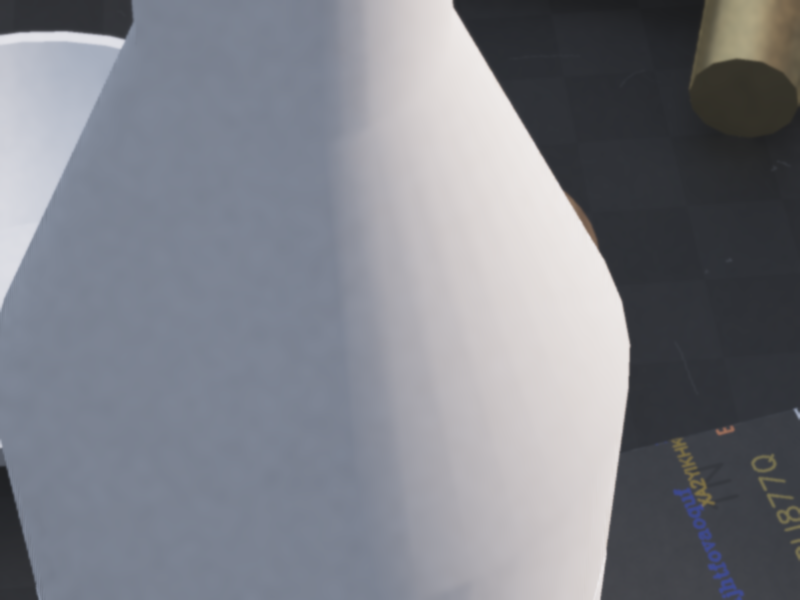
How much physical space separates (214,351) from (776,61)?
0.324m

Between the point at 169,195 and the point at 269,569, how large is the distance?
4.3 cm

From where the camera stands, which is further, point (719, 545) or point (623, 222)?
point (623, 222)

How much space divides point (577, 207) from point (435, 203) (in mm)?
270

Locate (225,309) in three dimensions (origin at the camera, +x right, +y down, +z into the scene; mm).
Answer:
(-18, 1, 213)

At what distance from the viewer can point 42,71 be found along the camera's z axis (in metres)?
0.502

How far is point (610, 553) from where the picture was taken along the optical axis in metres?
0.421

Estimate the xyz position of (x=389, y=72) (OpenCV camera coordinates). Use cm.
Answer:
(-0.1, -2.2, 20.1)

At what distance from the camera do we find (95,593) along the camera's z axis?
0.241 meters

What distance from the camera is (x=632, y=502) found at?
42.9cm

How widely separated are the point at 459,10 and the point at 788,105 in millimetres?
94

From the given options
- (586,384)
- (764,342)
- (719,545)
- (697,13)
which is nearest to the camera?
(586,384)

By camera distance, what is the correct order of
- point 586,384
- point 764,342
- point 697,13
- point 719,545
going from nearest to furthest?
point 586,384 → point 719,545 → point 764,342 → point 697,13

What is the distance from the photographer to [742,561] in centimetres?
42.0

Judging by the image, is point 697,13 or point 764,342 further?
point 697,13

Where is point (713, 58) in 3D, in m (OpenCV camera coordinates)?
(0.076, -0.059, 0.517)

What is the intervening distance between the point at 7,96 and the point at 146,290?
298mm

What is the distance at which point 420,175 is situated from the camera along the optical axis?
0.210m

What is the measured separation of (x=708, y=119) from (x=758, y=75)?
20 mm

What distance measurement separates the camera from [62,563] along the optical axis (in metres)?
0.244

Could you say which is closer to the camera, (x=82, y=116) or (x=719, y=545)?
(x=719, y=545)

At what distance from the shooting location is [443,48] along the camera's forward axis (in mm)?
209

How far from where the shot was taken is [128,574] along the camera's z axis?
0.232 meters
